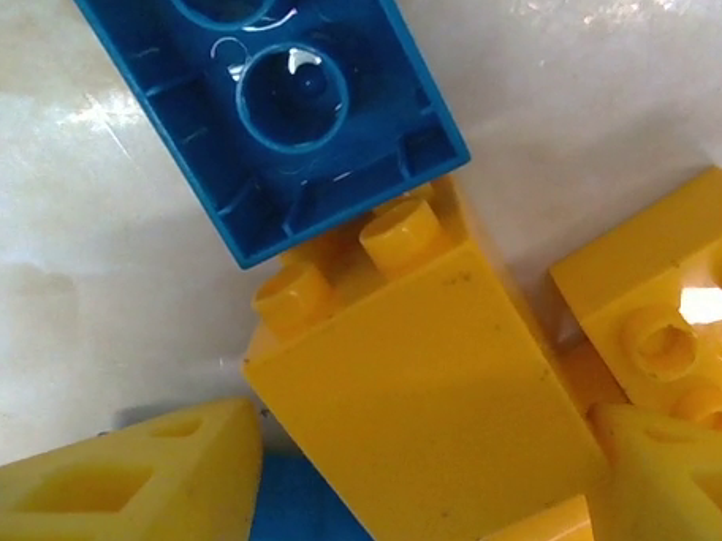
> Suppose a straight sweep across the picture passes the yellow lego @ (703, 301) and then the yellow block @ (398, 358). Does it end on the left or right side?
Left.
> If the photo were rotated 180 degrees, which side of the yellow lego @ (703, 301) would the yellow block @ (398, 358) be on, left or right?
Right.
